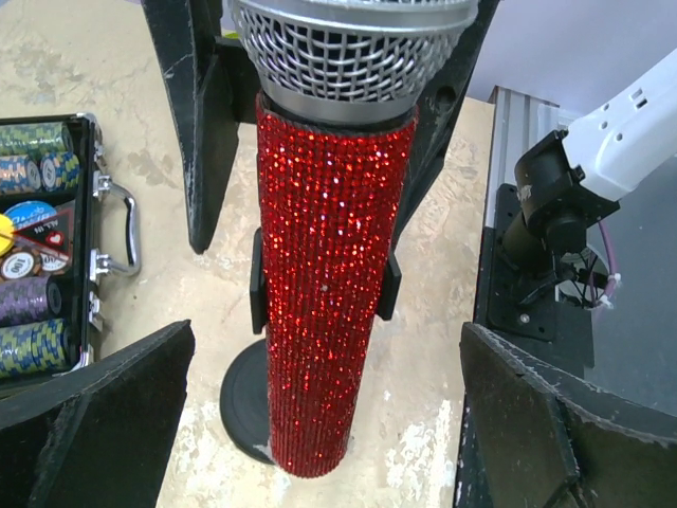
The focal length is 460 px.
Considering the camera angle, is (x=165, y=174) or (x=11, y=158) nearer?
(x=11, y=158)

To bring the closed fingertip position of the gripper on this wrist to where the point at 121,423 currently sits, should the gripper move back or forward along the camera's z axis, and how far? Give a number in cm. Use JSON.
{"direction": "back", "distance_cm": 4.8}

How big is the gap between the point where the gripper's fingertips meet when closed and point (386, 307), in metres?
0.02

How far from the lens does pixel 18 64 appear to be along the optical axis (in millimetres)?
583

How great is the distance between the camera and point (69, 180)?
18.09 inches

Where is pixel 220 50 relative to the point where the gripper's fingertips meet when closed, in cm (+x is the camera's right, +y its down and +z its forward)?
(-4.5, -11.1, 4.3)

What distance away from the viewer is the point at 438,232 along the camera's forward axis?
1.703ft

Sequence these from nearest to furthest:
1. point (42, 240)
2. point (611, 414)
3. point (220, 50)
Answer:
point (611, 414)
point (220, 50)
point (42, 240)

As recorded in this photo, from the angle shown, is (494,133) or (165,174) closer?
(165,174)

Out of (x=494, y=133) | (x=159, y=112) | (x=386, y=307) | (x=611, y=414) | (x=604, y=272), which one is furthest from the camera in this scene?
(x=494, y=133)

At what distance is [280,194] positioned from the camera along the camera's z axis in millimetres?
109

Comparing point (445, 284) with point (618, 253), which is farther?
point (618, 253)

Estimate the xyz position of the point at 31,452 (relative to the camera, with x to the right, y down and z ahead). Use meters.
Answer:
(-0.049, 0.032, 0.073)

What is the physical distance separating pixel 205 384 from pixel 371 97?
0.36 metres

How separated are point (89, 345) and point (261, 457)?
0.17m

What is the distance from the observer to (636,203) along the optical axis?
1.892 ft

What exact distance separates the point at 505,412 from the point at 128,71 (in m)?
0.65

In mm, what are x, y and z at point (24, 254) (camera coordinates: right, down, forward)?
(-289, 1, 422)

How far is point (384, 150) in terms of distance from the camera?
0.323 ft

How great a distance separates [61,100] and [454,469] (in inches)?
23.55

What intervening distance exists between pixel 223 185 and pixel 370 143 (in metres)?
0.13

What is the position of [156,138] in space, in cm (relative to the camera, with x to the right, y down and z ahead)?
(-21.6, -13.7, 54.3)

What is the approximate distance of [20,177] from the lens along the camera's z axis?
44.1cm

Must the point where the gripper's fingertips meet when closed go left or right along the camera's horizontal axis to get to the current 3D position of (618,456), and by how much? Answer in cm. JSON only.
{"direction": "right", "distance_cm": 4.3}

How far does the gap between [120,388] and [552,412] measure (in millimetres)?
89

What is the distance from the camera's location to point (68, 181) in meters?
0.46

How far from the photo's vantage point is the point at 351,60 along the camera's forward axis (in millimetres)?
82
